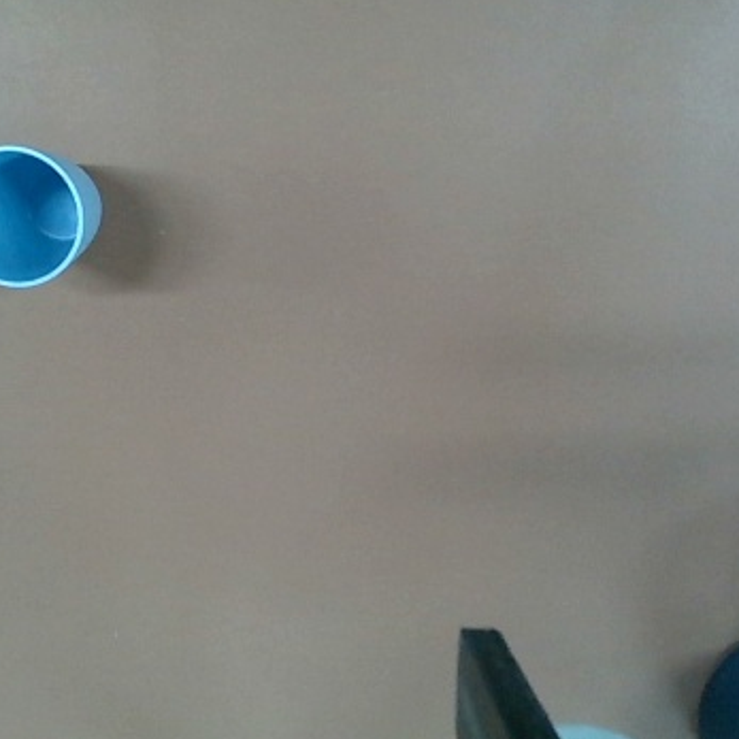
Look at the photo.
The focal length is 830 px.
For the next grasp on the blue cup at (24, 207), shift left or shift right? left
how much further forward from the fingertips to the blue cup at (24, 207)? 0.403 meters
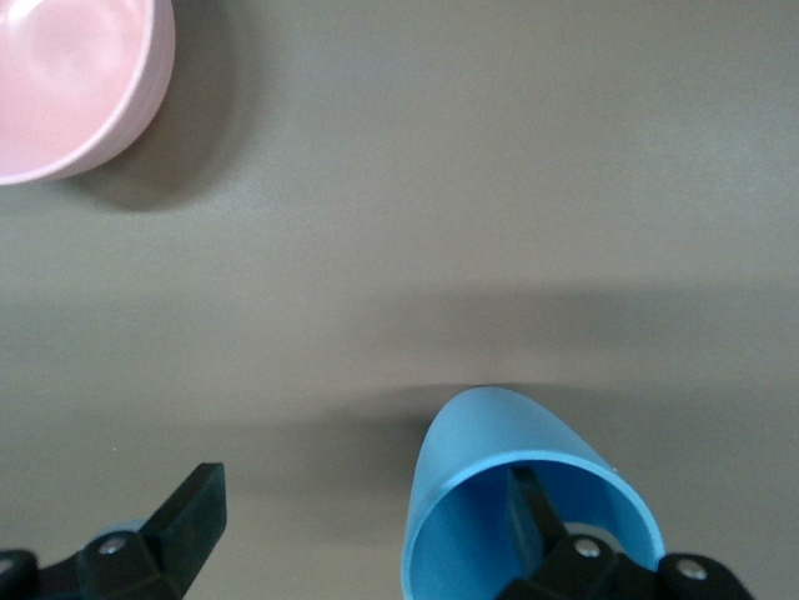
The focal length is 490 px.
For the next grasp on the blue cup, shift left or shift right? right
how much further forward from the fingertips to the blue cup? 0.007 meters
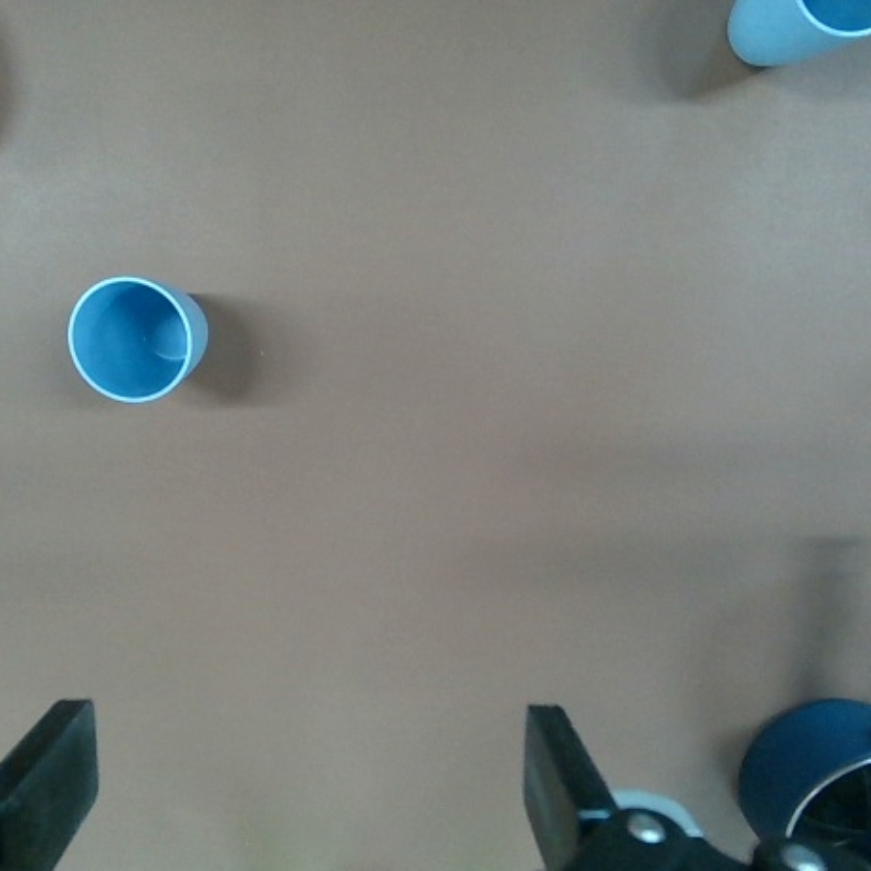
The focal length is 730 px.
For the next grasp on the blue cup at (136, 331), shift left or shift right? left
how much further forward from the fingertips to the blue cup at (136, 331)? 0.398 meters
